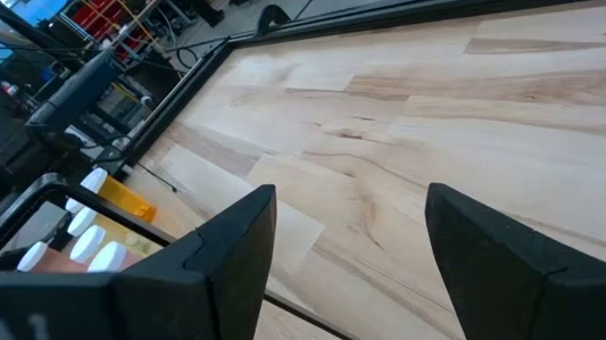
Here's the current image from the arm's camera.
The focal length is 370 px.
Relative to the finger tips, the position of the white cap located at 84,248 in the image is lower.
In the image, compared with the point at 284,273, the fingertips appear higher.
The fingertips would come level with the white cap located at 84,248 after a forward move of 11.6 cm.
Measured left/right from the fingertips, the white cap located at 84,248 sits 17.3 cm left.
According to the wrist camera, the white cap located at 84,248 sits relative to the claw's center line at 10.7 cm down.
